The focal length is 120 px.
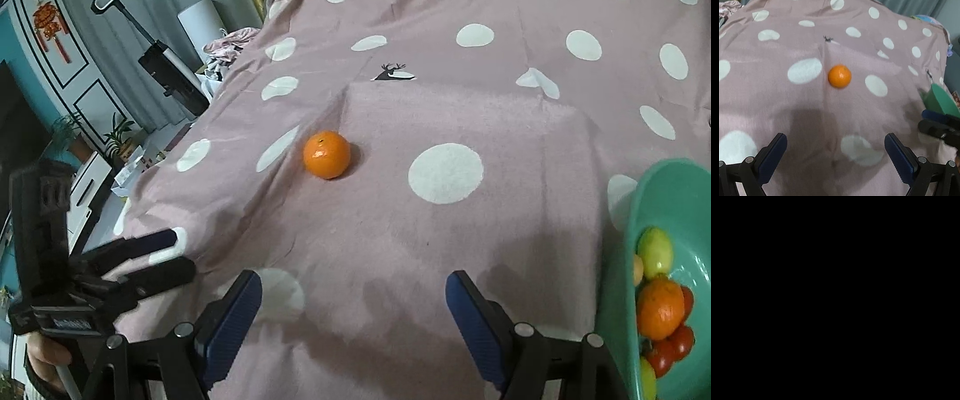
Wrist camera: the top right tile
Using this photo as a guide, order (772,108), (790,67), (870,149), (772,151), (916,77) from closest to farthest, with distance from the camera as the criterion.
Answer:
(772,151) < (772,108) < (870,149) < (790,67) < (916,77)

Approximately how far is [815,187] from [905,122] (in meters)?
0.236

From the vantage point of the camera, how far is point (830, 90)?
23.5 cm

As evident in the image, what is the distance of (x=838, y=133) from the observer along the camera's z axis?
0.606 feet

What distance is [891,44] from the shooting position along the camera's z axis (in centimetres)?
55.1

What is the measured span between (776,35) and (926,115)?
42.8cm

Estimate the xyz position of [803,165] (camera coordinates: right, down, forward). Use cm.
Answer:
(-4.2, 7.8, 12.2)

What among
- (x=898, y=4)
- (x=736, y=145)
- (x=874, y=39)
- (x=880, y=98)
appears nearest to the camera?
(x=736, y=145)

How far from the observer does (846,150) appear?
0.500 feet

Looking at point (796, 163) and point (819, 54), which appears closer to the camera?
point (796, 163)

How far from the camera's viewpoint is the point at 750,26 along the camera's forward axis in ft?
0.894

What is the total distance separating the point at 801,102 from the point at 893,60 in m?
0.439

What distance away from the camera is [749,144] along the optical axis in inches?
4.71

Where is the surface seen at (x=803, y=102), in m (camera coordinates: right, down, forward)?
(-0.053, 0.007, 0.174)

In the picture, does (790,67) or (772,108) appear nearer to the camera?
(772,108)

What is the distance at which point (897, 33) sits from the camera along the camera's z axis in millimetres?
559

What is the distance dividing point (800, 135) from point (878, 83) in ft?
0.803

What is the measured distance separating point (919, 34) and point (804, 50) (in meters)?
0.722

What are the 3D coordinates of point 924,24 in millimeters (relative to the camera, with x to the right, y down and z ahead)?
(571, -484, 554)

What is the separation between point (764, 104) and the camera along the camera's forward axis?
6.34 inches

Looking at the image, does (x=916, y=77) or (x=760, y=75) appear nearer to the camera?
(x=760, y=75)

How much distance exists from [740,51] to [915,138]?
0.452m

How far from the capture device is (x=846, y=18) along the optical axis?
48.2 centimetres
